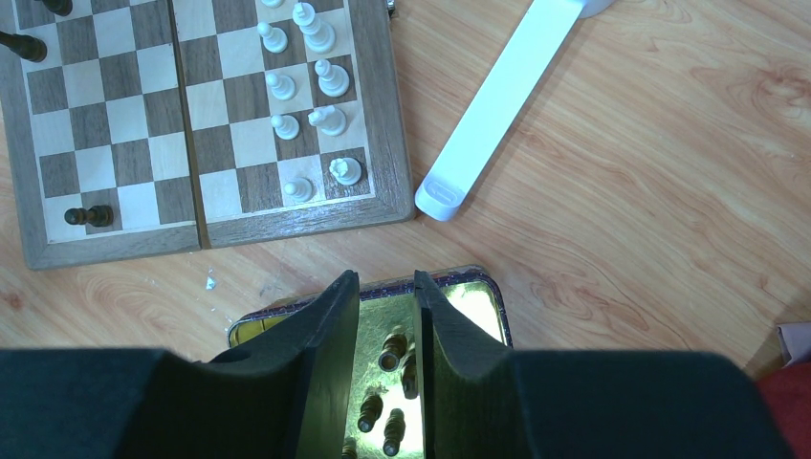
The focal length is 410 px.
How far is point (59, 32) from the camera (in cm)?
29.3
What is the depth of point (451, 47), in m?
0.284
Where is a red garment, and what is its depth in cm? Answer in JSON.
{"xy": [784, 386], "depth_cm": 24.6}
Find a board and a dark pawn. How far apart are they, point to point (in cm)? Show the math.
Board: pixel (249, 162), depth ≈ 27.8 cm
Dark pawn: pixel (97, 215), depth ≈ 28.4 cm
Offset in the image plane ≈ 11.4 cm
Depth offset = 28.4 - 27.8 = 0.6 cm
Straight-line distance = √(offset in the image plane² + depth offset²) = √(11.4² + 0.6²) = 11.4 cm
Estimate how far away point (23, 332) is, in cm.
33.5
